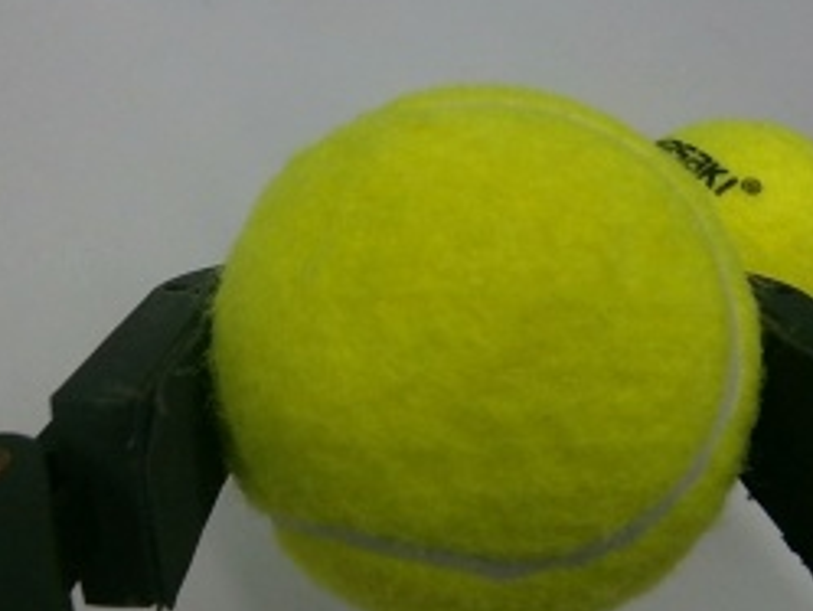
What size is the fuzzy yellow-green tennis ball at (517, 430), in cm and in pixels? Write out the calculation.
True size ≈ 5.8 cm
Edges: (362, 120), (606, 608)
Size in the image = √((606 − 362)² + (608 − 120)²) = 546 px
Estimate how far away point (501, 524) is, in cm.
6.8
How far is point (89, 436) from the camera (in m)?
0.066
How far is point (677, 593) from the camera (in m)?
0.172
